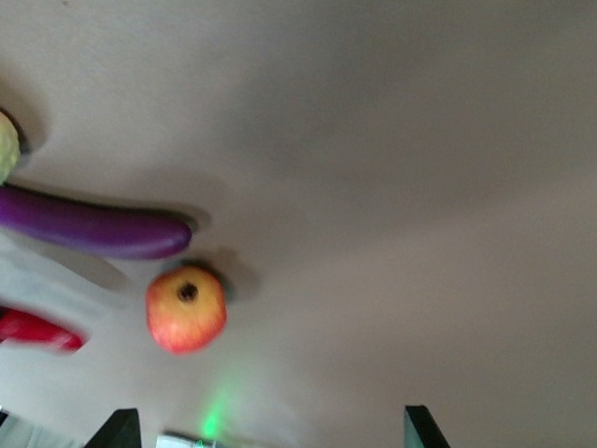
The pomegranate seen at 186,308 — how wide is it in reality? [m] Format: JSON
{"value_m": 0.068}
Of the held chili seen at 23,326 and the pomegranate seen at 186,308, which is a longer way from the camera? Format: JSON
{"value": "held chili"}
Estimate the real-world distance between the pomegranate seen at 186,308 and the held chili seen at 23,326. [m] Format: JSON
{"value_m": 0.248}
